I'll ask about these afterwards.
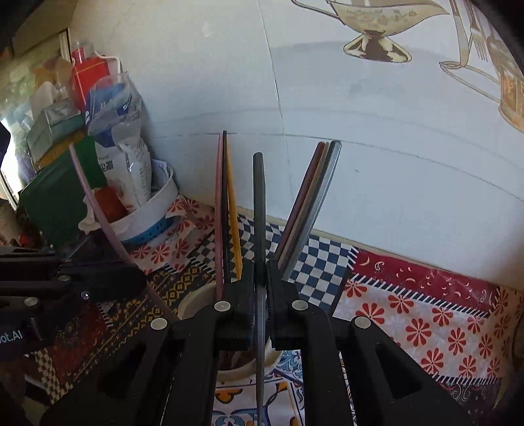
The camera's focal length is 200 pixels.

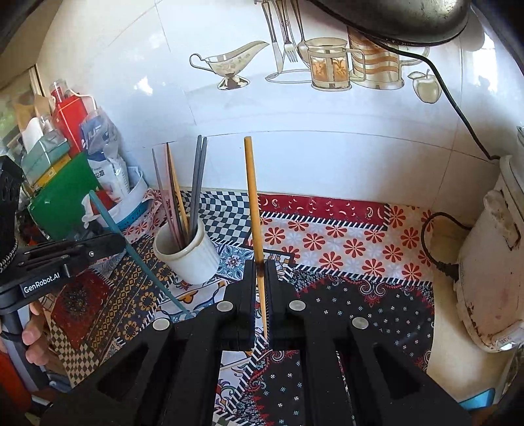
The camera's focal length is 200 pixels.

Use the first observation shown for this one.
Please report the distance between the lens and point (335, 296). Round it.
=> about 23 centimetres
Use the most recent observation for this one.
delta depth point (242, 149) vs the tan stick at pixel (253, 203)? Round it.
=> about 22 centimetres
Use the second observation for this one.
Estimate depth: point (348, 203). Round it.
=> about 33 centimetres
